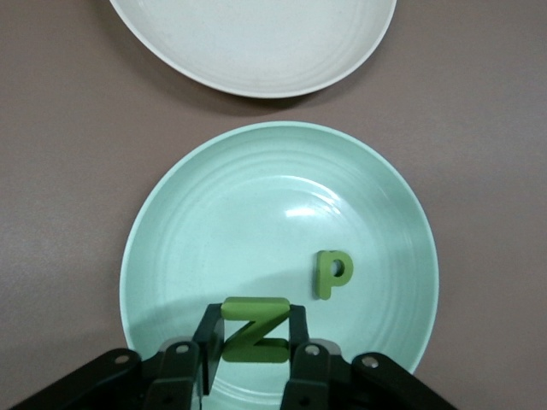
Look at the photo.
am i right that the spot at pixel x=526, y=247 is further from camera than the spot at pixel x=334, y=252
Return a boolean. True
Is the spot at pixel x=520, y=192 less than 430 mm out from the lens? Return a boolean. True
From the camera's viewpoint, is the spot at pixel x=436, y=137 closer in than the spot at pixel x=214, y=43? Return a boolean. False
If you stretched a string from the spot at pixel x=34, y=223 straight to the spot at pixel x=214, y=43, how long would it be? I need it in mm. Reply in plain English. Between the spot at pixel x=34, y=223 and the spot at pixel x=214, y=43, the distance is 160 mm.
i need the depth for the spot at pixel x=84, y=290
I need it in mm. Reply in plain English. From where the picture was taken, the spot at pixel x=84, y=290 is about 201 mm away.
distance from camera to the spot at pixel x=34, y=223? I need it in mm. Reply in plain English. Seen from the camera, the spot at pixel x=34, y=223 lies at a depth of 197 mm.
